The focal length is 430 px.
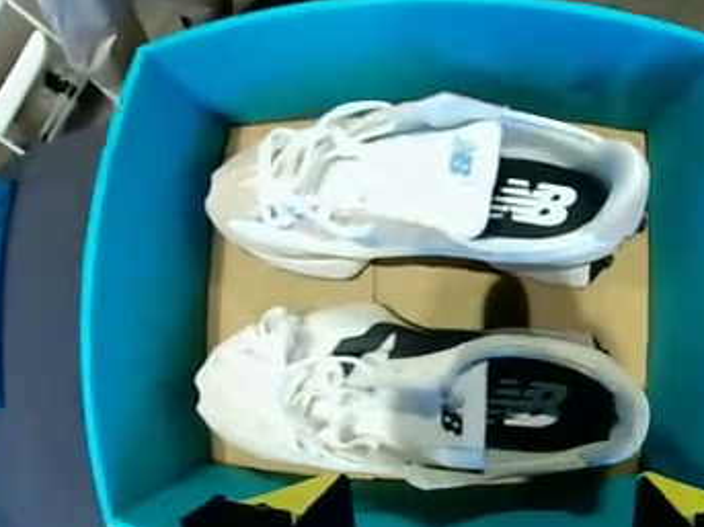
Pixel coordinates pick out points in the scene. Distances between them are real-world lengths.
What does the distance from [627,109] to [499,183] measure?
0.393 feet

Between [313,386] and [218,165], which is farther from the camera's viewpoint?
[218,165]

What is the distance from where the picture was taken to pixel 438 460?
0.191m

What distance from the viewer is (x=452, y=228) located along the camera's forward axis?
20.5cm

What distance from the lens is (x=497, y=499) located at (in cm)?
24.3

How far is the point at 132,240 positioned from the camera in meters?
0.263

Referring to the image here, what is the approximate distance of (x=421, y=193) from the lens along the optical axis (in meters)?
0.214

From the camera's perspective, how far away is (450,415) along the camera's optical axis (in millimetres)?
192

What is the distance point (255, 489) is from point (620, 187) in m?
0.304

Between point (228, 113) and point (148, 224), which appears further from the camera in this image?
point (228, 113)

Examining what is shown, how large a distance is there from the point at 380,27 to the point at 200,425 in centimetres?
31.2

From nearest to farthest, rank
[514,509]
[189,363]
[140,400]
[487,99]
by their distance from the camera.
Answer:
[514,509] < [140,400] < [487,99] < [189,363]

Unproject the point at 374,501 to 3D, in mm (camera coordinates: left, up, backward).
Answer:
(-7, -158, -260)

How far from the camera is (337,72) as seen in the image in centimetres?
27.6

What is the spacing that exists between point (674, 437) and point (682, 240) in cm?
13.5

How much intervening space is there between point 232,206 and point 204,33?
0.115 metres

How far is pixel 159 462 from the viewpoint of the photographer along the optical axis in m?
0.267

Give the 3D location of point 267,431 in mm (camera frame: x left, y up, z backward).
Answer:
(55, -97, -244)

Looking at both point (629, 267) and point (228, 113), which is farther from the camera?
point (228, 113)

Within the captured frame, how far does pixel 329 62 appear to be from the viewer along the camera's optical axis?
0.265m

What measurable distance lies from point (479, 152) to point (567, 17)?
9.2 centimetres

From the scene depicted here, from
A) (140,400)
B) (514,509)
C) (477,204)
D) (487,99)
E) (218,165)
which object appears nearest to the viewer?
(477,204)

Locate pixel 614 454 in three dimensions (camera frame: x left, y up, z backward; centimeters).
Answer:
(-12.0, -9.1, -16.1)
